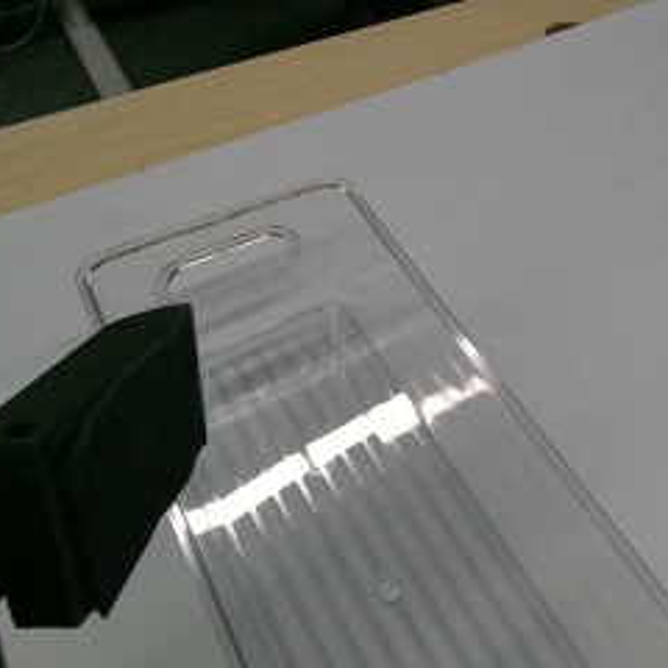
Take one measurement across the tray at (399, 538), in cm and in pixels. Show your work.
Real span ≈ 14.4 cm
Opposite edges: (212, 611), (503, 386)
Span in the image = √((503 − 212)² + (611 − 386)²) = 368 px
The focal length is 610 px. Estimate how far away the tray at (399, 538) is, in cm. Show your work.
Distance from the camera = focal length × real span ÷ span in the image = 610 × 14.4 ÷ 368 = 23.9 cm
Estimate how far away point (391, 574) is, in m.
0.220
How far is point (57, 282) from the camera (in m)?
0.280
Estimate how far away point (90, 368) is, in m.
0.075
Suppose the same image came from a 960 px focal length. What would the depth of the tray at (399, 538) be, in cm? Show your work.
Distance from the camera = focal length × real span ÷ span in the image = 960 × 14.4 ÷ 368 = 37.6 cm
